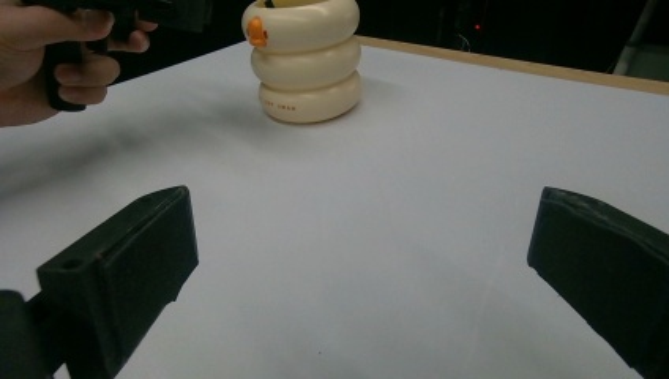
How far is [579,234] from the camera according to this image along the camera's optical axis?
75 mm

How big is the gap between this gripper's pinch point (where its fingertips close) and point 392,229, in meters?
0.10

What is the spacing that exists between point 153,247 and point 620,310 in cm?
9.6

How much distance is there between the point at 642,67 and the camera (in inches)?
50.28

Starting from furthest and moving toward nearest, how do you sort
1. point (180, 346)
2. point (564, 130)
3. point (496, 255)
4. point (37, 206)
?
point (564, 130) > point (37, 206) > point (496, 255) > point (180, 346)

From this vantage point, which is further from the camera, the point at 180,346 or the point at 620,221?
the point at 180,346

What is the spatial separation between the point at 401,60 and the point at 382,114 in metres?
0.15

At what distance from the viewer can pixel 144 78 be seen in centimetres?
46.0

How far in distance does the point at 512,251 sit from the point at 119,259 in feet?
0.60

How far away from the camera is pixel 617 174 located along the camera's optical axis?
227mm

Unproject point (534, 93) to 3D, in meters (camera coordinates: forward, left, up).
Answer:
(0.332, -0.195, 0.093)

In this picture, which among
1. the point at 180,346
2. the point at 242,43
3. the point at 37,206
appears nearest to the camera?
the point at 180,346

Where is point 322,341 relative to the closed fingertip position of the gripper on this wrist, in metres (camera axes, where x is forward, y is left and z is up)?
(0.043, 0.014, -0.063)

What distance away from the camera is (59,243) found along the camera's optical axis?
0.22m

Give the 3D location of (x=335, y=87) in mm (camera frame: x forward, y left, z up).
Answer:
(305, -1, 90)

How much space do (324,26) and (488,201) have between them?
17.9 centimetres

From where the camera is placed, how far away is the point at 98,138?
33.1 centimetres

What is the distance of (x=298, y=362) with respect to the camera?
5.86 inches

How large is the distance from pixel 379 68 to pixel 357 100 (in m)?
0.12

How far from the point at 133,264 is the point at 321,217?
0.16 meters

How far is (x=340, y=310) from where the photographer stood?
0.546ft

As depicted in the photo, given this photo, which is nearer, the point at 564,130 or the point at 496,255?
the point at 496,255

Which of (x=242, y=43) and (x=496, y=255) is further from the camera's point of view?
(x=242, y=43)

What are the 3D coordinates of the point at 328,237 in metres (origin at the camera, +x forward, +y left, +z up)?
(0.205, 0.003, -0.029)

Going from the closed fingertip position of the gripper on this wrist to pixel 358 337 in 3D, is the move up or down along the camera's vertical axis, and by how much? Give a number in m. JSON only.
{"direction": "down", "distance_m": 0.061}

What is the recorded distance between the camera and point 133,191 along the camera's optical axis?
0.26m

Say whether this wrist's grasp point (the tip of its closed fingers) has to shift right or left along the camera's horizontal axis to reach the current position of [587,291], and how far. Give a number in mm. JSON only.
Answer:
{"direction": "right", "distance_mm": 47}
